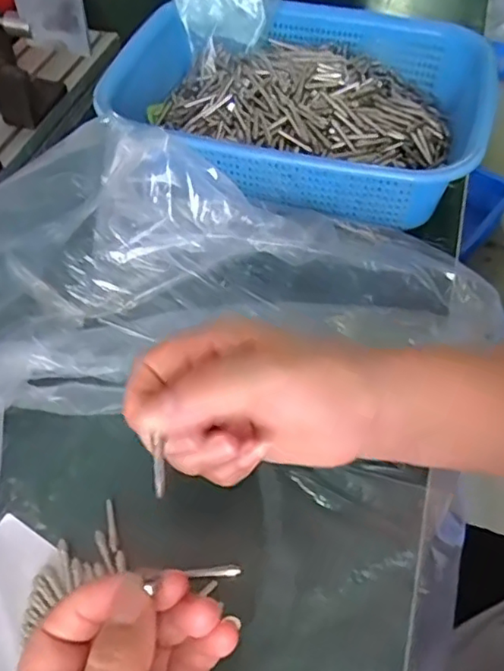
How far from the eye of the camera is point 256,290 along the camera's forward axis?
37.4cm

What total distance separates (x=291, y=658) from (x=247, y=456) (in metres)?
0.091

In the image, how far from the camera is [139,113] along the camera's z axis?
495mm

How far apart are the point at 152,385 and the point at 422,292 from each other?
194mm

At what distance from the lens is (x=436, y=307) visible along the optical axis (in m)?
0.385

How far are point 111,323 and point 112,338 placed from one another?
0.035 feet

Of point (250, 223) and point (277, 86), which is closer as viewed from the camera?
point (250, 223)

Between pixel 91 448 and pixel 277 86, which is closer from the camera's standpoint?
pixel 91 448

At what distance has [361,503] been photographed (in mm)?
319

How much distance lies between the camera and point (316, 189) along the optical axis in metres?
0.420

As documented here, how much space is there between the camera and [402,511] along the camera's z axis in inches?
12.68

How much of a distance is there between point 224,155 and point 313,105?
0.101 metres

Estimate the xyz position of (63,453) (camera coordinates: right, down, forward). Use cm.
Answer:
(-11.0, 6.9, 34.6)

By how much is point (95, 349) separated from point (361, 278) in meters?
0.168

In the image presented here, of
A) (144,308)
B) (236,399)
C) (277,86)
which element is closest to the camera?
(236,399)

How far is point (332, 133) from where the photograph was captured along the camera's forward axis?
449 mm

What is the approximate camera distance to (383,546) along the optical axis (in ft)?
0.991

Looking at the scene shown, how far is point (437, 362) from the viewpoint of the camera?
0.965 feet

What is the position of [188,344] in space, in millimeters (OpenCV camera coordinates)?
(-30, 4, 277)

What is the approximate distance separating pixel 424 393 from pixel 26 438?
22.8 centimetres

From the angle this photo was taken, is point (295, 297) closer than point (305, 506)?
No

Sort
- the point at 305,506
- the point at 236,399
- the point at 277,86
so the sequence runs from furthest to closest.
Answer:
the point at 277,86, the point at 305,506, the point at 236,399

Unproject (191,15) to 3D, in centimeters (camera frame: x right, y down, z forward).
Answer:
(-5.3, -28.0, 50.6)
